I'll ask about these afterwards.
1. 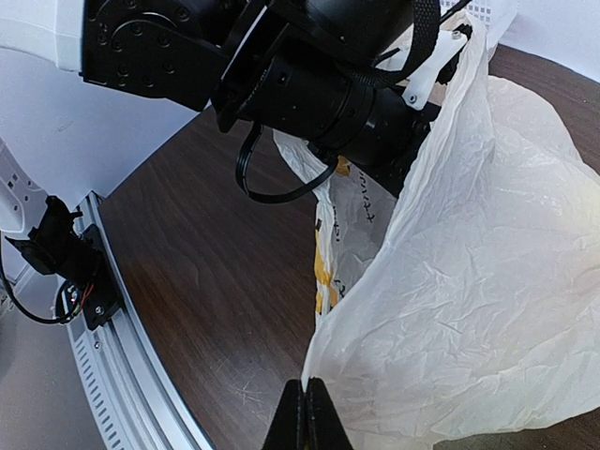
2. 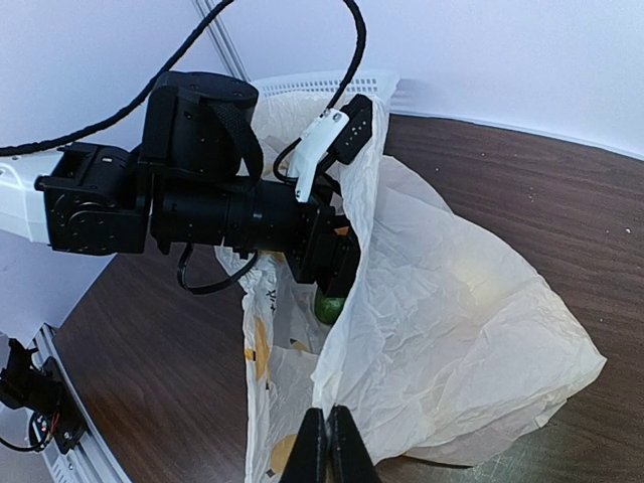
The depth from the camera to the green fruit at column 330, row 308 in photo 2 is 13 inches.
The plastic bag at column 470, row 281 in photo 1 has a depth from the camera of 9 inches.
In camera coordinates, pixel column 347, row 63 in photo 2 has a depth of 23 inches.
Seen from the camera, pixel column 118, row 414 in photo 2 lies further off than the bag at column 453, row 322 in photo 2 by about 3 inches.
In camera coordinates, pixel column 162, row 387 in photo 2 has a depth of 14 inches.
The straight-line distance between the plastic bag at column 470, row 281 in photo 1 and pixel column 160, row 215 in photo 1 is 16 inches.
